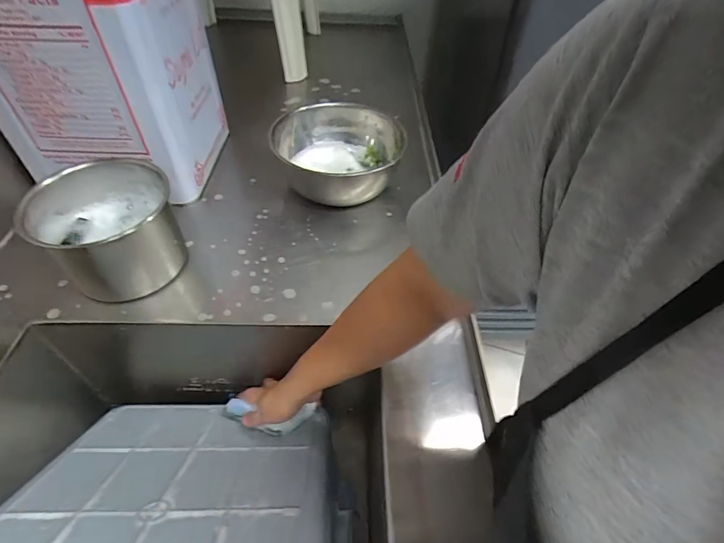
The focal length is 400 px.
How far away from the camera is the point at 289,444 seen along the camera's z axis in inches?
19.24

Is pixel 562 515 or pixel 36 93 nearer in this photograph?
pixel 562 515

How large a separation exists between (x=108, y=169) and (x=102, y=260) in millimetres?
134

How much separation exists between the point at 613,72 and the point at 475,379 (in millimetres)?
363

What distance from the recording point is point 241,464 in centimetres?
44.9

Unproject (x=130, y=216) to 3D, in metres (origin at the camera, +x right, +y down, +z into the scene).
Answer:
(-0.302, -0.071, 0.523)

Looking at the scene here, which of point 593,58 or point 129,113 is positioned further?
point 129,113

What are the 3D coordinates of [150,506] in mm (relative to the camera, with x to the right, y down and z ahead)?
(-202, 225, 381)

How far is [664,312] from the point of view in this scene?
0.465 feet

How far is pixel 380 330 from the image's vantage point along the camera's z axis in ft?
1.23

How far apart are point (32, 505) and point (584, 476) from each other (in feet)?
1.58

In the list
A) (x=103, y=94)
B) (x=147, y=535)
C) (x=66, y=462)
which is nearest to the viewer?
(x=147, y=535)

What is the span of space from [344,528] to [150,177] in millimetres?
542

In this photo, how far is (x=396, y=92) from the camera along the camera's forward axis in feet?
3.80

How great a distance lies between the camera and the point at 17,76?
0.48 m

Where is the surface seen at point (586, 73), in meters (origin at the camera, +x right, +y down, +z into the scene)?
(0.085, -0.075, 0.152)

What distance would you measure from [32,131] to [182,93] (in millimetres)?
201

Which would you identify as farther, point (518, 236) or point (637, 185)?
point (518, 236)

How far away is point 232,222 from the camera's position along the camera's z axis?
0.59m

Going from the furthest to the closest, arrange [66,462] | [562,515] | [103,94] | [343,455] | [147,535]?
[343,455], [103,94], [66,462], [147,535], [562,515]

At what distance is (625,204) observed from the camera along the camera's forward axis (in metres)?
0.15

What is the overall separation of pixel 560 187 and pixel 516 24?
23.44 inches

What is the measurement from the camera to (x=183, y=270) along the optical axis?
21.09 inches
